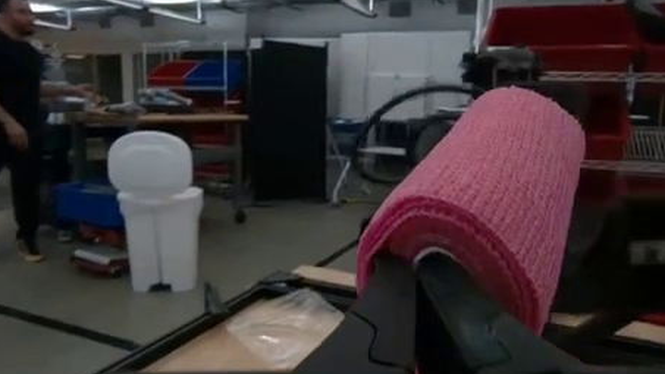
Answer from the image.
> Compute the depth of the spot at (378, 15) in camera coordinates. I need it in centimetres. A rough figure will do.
Around 551 centimetres.
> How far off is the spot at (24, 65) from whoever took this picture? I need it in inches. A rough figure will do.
Around 116 inches.
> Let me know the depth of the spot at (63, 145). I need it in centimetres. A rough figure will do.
Around 368 centimetres.
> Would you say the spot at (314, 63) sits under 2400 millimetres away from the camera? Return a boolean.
False
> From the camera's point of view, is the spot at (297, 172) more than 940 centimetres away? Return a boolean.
False
